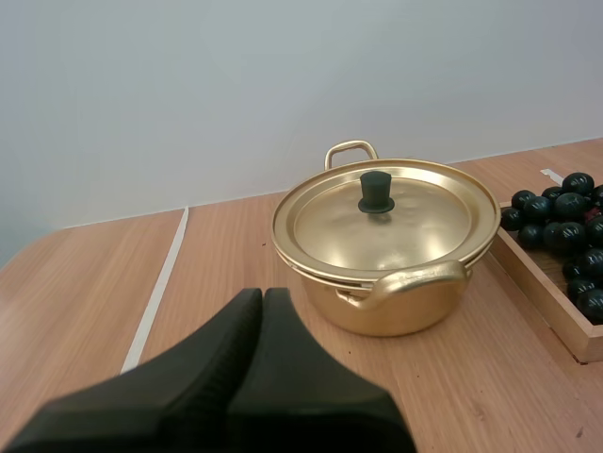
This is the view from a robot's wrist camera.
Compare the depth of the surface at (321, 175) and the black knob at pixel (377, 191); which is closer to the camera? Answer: the black knob at pixel (377, 191)
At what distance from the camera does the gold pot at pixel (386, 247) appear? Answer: about 24.5 cm
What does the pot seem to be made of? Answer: Metal
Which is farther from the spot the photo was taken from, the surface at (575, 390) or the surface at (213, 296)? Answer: the surface at (213, 296)
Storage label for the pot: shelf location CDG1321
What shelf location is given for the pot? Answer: CDG1321
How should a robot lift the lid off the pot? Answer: Grip the knob and lift straight up
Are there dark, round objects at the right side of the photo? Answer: Yes
